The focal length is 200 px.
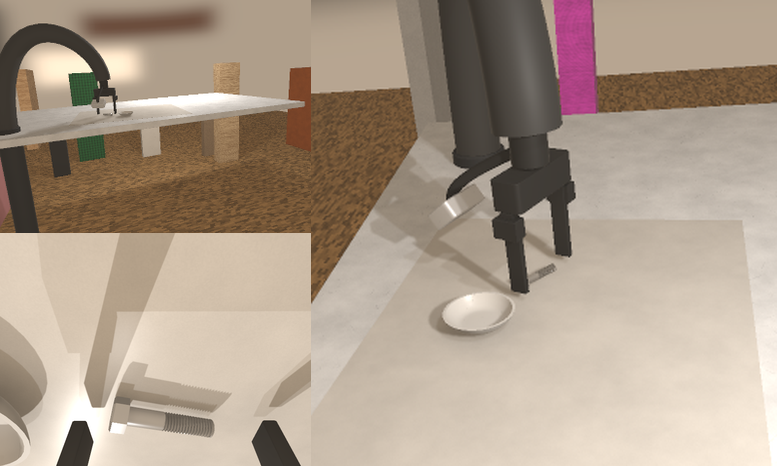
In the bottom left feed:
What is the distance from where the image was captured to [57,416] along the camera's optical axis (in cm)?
11.9

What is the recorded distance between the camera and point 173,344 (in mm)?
87

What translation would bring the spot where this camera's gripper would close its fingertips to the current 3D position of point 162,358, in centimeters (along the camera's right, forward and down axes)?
(-0.7, -1.8, -4.0)

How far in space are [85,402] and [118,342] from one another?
0.05m

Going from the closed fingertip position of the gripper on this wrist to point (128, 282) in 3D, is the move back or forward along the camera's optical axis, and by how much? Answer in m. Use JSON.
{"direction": "back", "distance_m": 0.039}

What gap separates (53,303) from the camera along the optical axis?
0.247ft

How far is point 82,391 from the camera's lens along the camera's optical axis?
106 millimetres

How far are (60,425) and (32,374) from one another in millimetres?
43

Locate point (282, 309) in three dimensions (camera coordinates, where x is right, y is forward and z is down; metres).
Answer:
(0.049, 0.077, -0.015)

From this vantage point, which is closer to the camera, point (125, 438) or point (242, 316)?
point (242, 316)

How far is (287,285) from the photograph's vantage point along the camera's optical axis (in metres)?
0.07

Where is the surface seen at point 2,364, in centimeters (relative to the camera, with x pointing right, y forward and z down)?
(-7.1, 9.4, 0.7)

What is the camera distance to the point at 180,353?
0.09m

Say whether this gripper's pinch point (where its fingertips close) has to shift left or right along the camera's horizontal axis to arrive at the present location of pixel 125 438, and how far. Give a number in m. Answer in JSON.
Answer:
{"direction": "left", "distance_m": 0.030}

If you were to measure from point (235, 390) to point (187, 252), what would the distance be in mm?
74

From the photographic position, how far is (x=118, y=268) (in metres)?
0.07

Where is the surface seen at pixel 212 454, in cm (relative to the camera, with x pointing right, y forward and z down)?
(4.2, 14.9, 7.7)

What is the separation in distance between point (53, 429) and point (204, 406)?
3.72 inches

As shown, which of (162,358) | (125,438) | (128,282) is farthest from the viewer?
(125,438)

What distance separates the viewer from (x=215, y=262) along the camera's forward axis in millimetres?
67

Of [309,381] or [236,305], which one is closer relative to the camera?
[236,305]

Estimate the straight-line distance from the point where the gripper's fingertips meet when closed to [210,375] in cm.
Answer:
3.7

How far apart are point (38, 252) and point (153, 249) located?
0.04 m

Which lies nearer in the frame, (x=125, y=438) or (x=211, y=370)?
(x=211, y=370)

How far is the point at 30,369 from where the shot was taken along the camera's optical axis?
0.315ft

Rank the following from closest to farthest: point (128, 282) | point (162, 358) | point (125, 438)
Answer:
point (128, 282) < point (162, 358) < point (125, 438)
